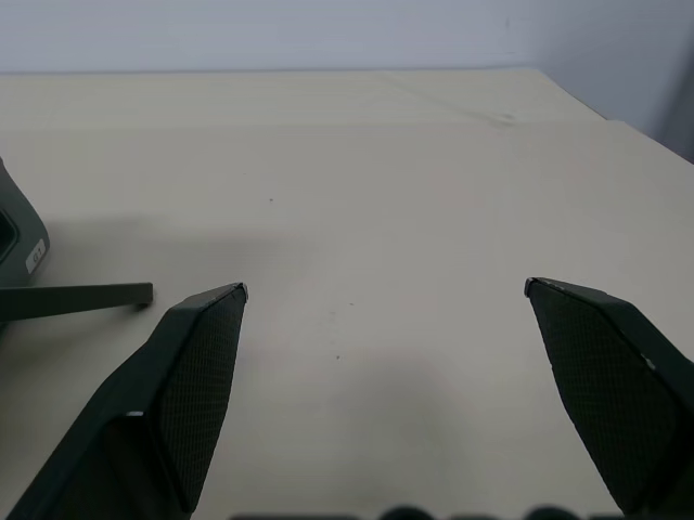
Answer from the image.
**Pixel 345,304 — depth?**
About 0.205 metres.

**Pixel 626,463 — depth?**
About 0.069 metres.

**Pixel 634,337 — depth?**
About 0.069 metres.

